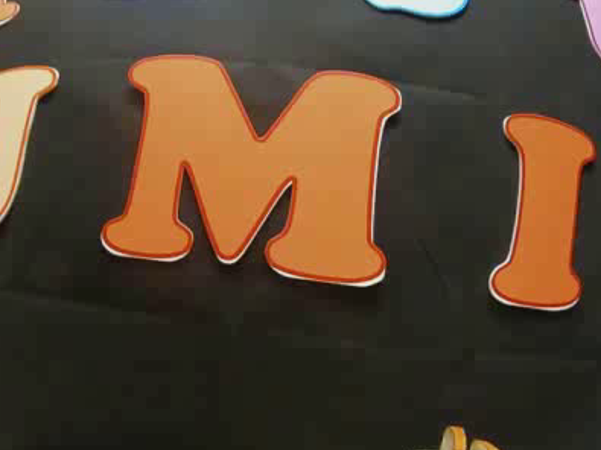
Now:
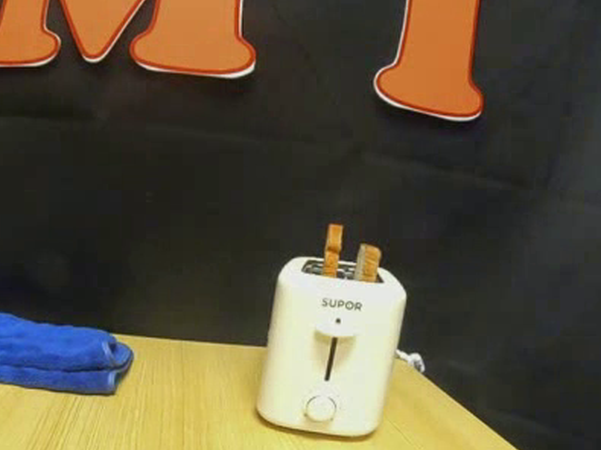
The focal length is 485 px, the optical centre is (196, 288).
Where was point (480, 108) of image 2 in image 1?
[577, 295]
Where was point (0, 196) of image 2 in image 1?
[122, 382]
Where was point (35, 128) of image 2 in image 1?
[163, 318]
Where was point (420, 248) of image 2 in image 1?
[518, 428]
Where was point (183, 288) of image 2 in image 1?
out of view
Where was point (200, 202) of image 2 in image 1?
[325, 399]
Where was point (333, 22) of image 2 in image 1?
[454, 219]
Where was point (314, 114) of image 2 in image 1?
[434, 313]
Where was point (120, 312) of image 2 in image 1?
out of view
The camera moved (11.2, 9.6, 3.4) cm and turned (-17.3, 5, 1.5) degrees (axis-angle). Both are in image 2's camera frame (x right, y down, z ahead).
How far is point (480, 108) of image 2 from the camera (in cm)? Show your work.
Match in image 1: (577, 295)
Lens distortion: too large to triangulate
Estimated depth ≈ 50.9 cm
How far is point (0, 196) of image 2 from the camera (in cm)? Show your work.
Match in image 1: (122, 382)
Lens distortion: too large to triangulate
Estimated depth ≈ 62.5 cm
